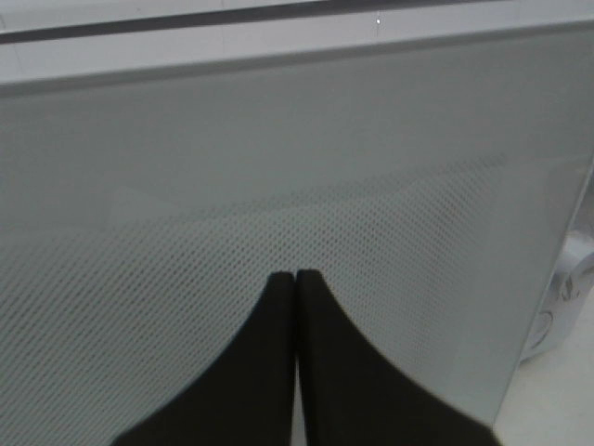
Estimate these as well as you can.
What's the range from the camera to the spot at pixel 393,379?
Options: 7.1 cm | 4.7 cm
7.1 cm
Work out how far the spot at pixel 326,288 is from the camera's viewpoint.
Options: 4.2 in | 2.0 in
4.2 in
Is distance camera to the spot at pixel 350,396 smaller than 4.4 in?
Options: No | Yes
Yes
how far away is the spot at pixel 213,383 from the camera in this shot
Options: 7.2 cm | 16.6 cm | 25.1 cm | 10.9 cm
7.2 cm
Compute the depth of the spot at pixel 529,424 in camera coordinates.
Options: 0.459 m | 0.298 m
0.298 m
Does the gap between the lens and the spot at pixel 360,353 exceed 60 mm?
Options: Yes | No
Yes
